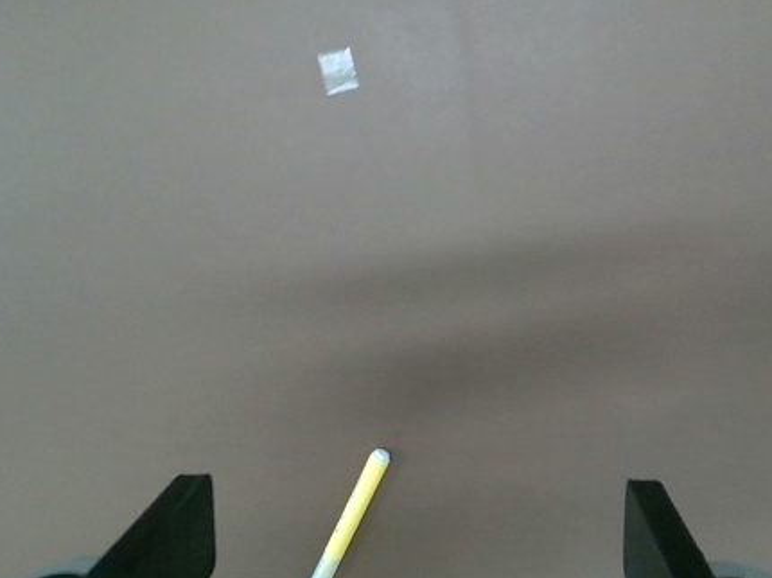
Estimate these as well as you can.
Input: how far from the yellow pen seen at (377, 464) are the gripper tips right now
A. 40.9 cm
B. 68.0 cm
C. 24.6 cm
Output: A.
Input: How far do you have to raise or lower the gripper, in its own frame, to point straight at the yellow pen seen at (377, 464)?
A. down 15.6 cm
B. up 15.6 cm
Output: A.
